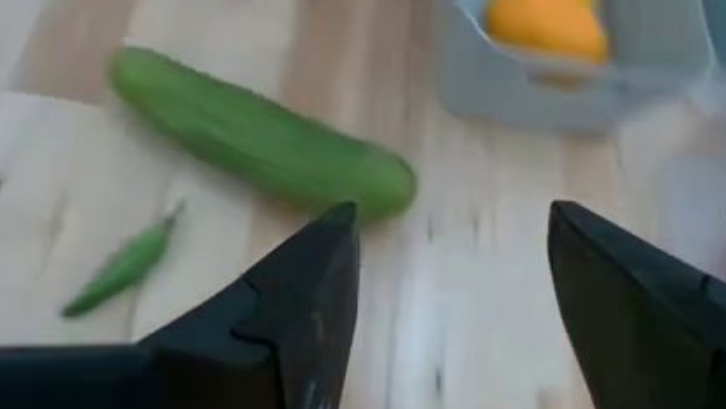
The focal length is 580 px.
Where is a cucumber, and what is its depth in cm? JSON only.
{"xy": [316, 166], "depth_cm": 27.1}
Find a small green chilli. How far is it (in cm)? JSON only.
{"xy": [136, 258], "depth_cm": 26.2}
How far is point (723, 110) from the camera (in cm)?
40.2
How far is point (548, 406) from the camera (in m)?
0.287
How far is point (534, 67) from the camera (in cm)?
28.9
